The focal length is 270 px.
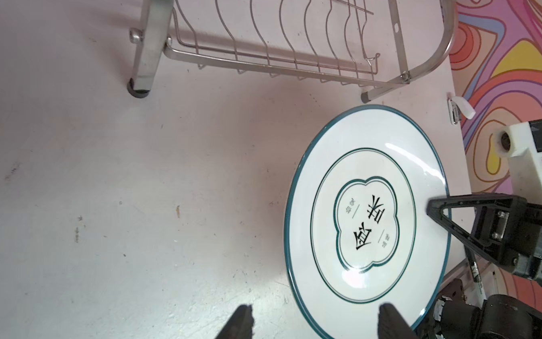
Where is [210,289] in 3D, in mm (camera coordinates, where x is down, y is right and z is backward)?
(105, -53, -266)

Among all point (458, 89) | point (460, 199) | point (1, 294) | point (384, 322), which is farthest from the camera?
point (458, 89)

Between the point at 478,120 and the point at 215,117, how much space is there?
0.678m

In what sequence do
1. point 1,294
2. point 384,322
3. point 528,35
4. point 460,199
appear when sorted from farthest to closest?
point 528,35
point 460,199
point 1,294
point 384,322

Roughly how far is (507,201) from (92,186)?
1.204 ft

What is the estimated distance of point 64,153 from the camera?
0.743 feet

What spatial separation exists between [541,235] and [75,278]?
1.231 feet

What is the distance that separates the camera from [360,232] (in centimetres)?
23.4

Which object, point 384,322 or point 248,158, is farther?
point 248,158

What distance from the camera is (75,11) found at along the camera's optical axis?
9.42 inches

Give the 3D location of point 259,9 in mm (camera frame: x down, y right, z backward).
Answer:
(-175, -10, -322)

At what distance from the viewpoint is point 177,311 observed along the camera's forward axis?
0.821 ft

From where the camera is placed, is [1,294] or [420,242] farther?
[420,242]

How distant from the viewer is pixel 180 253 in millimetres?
257

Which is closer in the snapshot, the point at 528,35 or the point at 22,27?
the point at 22,27

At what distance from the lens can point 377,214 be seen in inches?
9.58

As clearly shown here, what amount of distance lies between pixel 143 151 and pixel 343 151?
170mm

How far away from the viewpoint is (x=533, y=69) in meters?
0.511

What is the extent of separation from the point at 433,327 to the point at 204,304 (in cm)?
39.6

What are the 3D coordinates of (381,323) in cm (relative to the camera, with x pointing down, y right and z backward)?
(4.7, 3.6, -8.3)

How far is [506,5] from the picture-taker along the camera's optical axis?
0.546m

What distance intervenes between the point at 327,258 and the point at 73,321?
18.5cm

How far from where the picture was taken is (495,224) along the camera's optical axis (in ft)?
0.783
